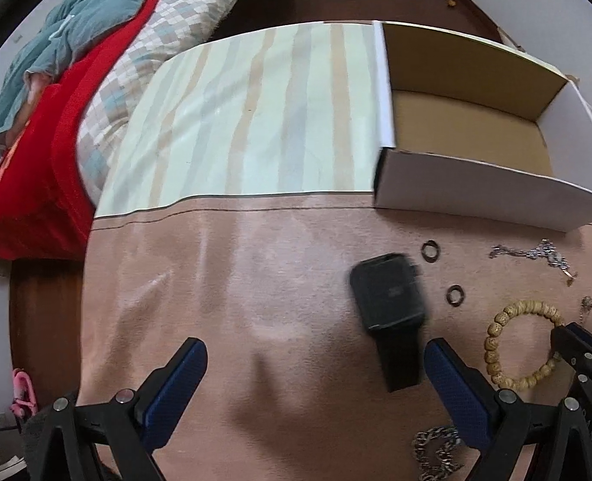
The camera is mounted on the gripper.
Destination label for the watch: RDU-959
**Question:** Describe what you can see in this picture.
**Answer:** A black smartwatch, two small black rings, a beaded bracelet and some silver-coloured chains lie on a brown and striped surface near an open box, with gripper fingers in the foreground.

**Question:** Depth estimate for the point at <325, 394>, please. (Unit: mm) No need to be exact. Answer in a sentence.
**Answer:** The picture puts the point at <325, 394> at a depth of 142 millimetres.

**Question:** Find the distance between the black smartwatch at <388, 304> and the camera. (Unit: mm) No need to be exact. Answer in a sentence.
**Answer:** The black smartwatch at <388, 304> appears at a camera distance of 108 millimetres.

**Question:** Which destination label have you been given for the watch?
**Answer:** RDU-959

**Question:** what is distance between the point at <325, 394> and the black smartwatch at <388, 304>
(Unit: mm) No need to be exact. Answer in a sentence.
**Answer:** The Euclidean distance from the point at <325, 394> to the black smartwatch at <388, 304> measures 78 millimetres.

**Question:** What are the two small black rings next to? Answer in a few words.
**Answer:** The black smartwatch

**Question:** Looking from the camera, how much further away is the point at <319, 90> than the point at <453, 287> in mm? No need to be exact. Answer in a sentence.
**Answer:** The point at <319, 90> is farther from the camera than the point at <453, 287> by 59 millimetres.

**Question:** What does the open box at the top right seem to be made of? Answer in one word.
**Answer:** Cardboard

